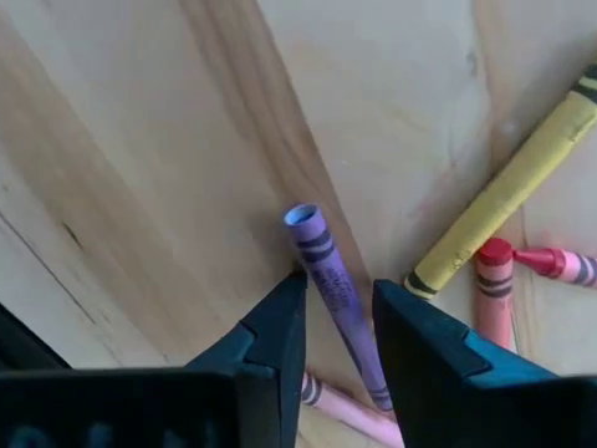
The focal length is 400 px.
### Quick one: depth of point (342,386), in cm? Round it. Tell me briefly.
The estimated depth of point (342,386) from the camera is 13 centimeters.

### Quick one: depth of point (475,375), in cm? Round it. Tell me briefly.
The estimated depth of point (475,375) from the camera is 6 centimeters.

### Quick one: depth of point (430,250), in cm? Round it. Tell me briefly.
The estimated depth of point (430,250) from the camera is 10 centimeters.

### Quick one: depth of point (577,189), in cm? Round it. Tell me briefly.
The estimated depth of point (577,189) from the camera is 10 centimeters.

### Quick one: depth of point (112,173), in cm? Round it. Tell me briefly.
The estimated depth of point (112,173) from the camera is 9 centimeters.

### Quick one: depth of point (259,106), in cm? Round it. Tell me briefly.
The estimated depth of point (259,106) from the camera is 8 centimeters.

